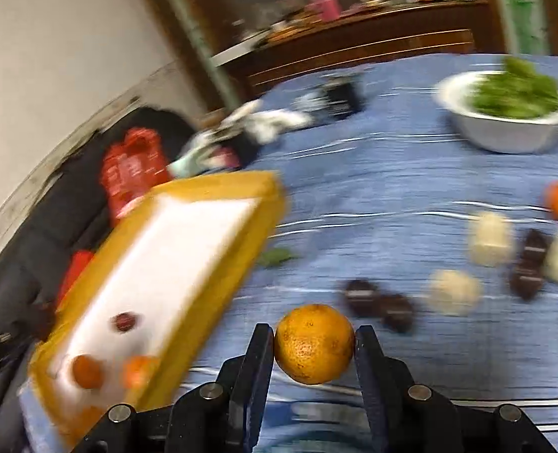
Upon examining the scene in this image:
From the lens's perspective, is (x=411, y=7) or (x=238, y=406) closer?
(x=238, y=406)

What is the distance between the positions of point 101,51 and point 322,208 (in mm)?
1679

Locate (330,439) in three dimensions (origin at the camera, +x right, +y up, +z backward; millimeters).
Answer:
(26, -117, -139)

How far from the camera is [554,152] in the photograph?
0.203 metres

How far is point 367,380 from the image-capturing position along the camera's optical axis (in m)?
0.086

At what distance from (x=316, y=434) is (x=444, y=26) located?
3.884ft

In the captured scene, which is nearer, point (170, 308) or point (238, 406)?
point (238, 406)

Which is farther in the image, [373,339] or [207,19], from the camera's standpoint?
[207,19]

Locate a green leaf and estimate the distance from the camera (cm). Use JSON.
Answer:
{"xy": [277, 256], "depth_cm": 26.6}

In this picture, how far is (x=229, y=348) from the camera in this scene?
0.705 feet

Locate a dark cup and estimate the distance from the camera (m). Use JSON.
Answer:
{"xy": [341, 100], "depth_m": 0.414}

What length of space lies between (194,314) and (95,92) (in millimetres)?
1586

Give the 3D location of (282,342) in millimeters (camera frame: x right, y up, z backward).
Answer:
(1, -46, -116)

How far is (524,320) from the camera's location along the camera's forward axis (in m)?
0.133

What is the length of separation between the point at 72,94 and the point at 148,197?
1296mm

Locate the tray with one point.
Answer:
[261, 193]

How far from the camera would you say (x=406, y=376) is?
0.079m

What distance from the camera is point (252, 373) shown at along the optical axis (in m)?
0.084

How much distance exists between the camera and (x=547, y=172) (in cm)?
19.4

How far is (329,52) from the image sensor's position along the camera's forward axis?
106.0 centimetres
